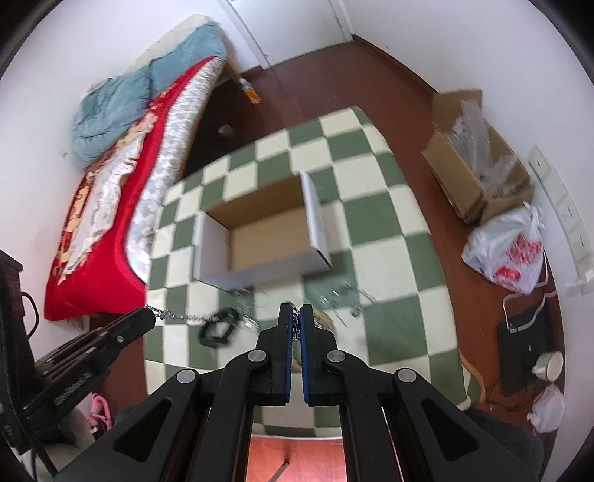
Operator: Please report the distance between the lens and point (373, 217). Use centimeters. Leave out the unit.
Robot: 31.1
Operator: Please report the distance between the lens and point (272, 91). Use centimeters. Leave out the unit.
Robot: 141.4
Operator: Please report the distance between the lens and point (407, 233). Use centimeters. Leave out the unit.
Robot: 28.4
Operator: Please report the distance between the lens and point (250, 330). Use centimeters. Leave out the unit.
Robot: 32.0
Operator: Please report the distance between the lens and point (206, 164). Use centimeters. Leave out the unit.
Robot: 131.7
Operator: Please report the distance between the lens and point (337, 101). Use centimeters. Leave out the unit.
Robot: 110.6
